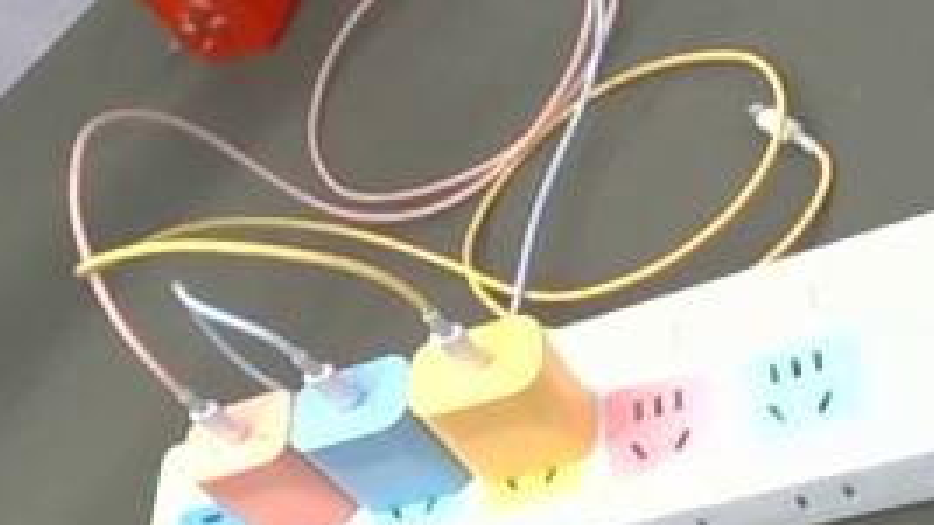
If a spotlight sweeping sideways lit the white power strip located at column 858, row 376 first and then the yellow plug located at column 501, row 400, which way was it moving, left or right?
Left.
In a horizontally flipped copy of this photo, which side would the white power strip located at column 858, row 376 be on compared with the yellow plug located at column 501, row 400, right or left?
Left.
